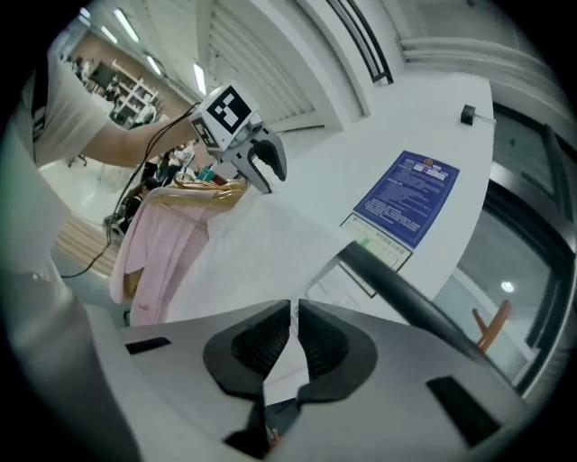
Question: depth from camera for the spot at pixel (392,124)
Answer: 645 mm

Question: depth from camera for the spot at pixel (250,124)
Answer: 171 mm

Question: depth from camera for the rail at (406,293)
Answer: 80 mm

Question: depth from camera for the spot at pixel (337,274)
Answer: 490 mm

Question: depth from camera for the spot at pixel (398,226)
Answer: 424 mm

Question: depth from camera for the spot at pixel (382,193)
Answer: 514 mm

